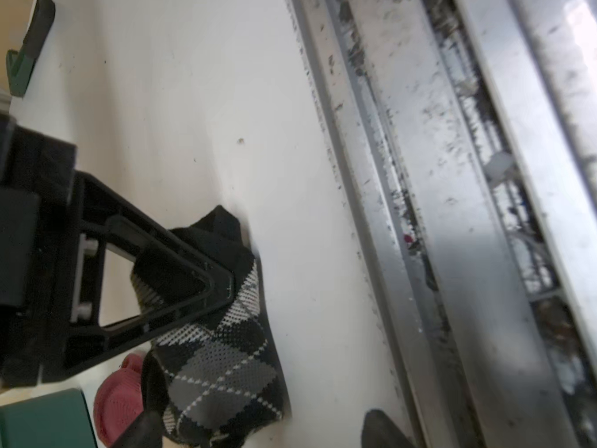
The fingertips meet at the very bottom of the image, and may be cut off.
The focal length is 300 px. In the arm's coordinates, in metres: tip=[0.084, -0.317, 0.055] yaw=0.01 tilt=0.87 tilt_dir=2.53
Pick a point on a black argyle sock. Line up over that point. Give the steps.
Black argyle sock: at (225, 369)
Going straight down, the gripper lands at: (338, 381)
Gap right in the image ≈ -0.038 m
Gap up in the image ≈ 0.004 m
Image right, in the arm's axes = (cos(yaw), sin(yaw)) = (cos(0.01), sin(0.01)) = (1.000, 0.010)
Image up, in the arm's axes = (-sin(yaw), cos(yaw)) = (-0.010, 1.000)
Move = gap right · image right + gap up · image up = -0.038 · (1.000, 0.010) + 0.004 · (-0.010, 1.000) = (-0.038, 0.004) m
New position = tip + move = (0.084, -0.317) + (-0.038, 0.004) = (0.046, -0.313) m
Length of the move = √((-0.038)² + 0.004²) = 0.038 m
Lined up already (within 0.02 m)? 0.038 ≥ 0.02, so no
